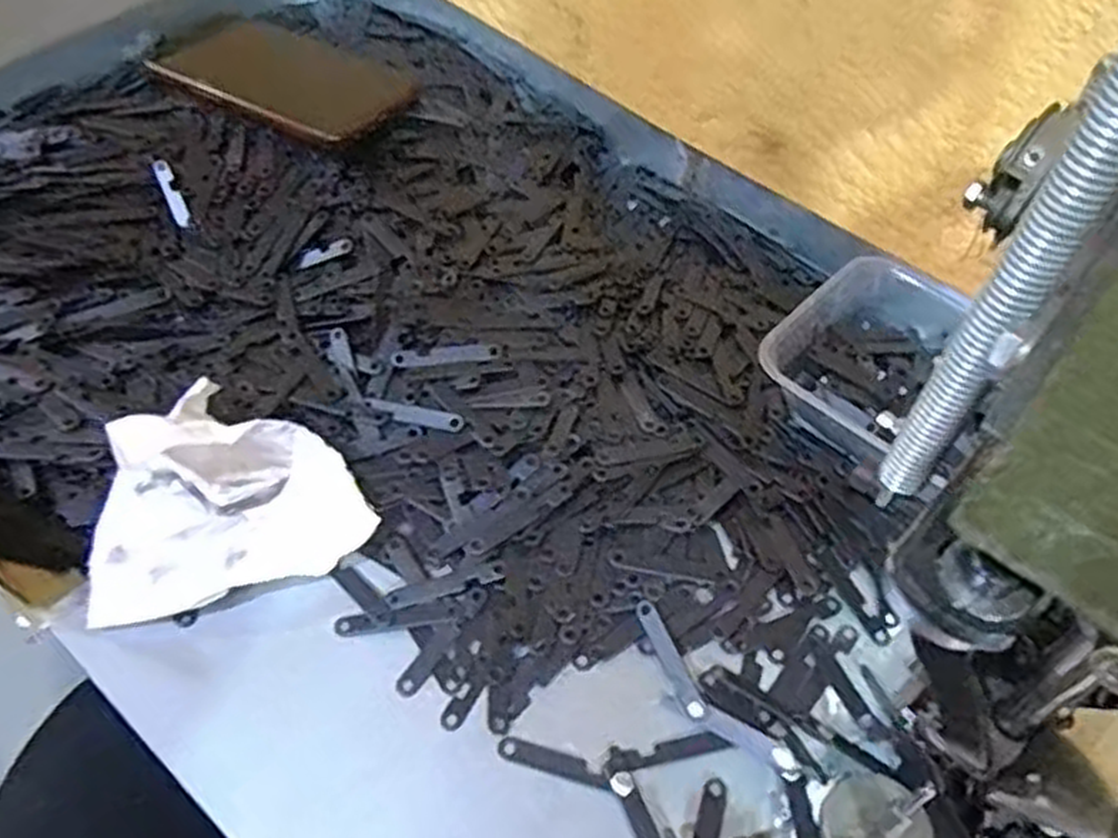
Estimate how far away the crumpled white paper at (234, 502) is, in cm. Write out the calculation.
Opposite edges: (97, 520), (381, 520)
True span ≈ 11.7 cm
Apparent span = 381 − 97 = 284 px
Focal length ≈ 900 px
Depth = focal length × true span ÷ apparent span = 900 × 11.7 ÷ 284 = 37.1 cm
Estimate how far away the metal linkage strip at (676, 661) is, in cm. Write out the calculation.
Opposite edges: (638, 602), (703, 721)
True span ≈ 5.5 cm
Apparent span = √((703 − 638)² + (721 − 602)²) = 136 px
Depth = focal length × true span ÷ apparent span = 900 × 5.5 ÷ 136 = 36.4 cm
